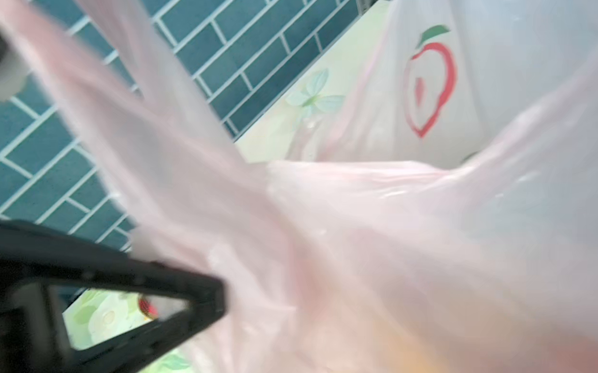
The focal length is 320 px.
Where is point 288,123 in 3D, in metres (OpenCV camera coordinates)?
(-0.015, -0.092, 0.546)

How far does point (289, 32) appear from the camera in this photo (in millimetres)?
595

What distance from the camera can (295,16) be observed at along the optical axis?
0.590m

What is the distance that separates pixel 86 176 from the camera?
0.484 metres

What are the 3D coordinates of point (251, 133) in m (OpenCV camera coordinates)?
(-0.080, -0.079, 0.568)

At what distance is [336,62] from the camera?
588 mm

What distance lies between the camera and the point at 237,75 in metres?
0.568

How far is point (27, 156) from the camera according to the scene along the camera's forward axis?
43.5 cm

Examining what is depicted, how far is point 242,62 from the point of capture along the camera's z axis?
0.564 meters

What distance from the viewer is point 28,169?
1.443 ft

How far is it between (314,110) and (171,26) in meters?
0.227

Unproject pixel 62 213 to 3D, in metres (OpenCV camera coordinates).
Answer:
(-0.343, 0.040, 0.484)

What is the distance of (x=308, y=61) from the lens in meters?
0.641
